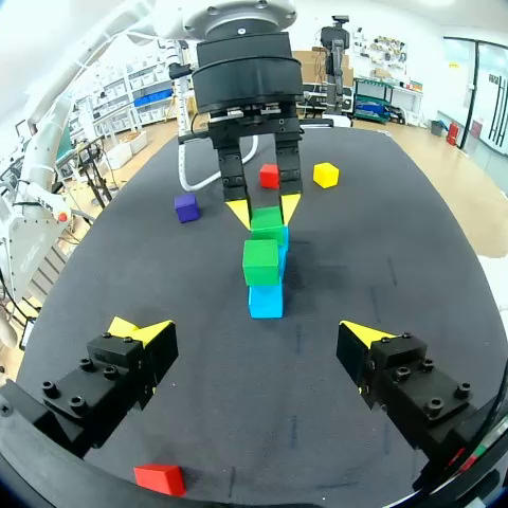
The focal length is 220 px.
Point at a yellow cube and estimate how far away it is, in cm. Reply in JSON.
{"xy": [325, 175], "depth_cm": 34.2}
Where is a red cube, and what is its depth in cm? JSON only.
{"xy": [269, 174], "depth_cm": 34.5}
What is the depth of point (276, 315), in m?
0.20
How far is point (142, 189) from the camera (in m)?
0.40
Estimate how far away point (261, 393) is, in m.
0.16
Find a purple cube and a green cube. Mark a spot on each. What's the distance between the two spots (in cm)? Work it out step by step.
Purple cube: at (186, 206), depth: about 30.0 cm
Green cube: at (261, 253), depth: about 19.0 cm
Offset across the image: about 12.4 cm
Depth offset = 30.0 - 19.0 = 11.0 cm
Distance = sqrt(offset across the image^2 + depth offset^2) = sqrt(12.4^2 + 11.0^2) = 16.6 cm
